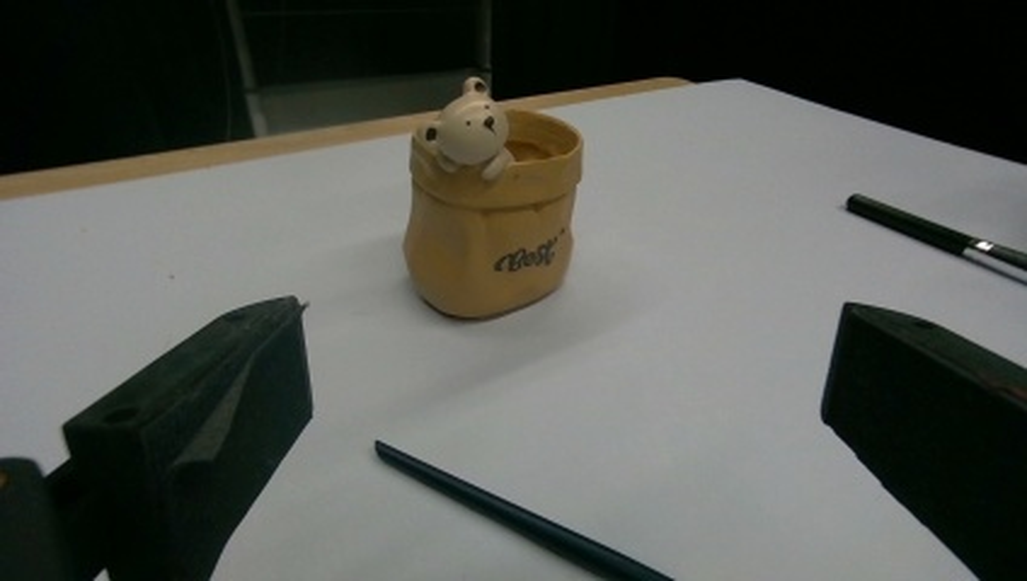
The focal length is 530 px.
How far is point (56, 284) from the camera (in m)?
0.257
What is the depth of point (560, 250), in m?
0.254
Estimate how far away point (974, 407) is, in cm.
6.6
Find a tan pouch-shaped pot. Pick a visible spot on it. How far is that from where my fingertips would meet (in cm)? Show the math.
Where the fingertips would meet: at (559, 326), depth ≈ 11.4 cm
Tan pouch-shaped pot: at (490, 240), depth ≈ 22.5 cm
Forward = object depth - fingertip depth = 22.5 - 11.4 = 11.1 cm
Right of the fingertips ≈ -2.0 cm
Down from the fingertips ≈ -2.9 cm
Straight-line distance = √(forward² + right² + down²) = √(11.1² + (-2.0)² + (-2.9)²) = 11.6 cm
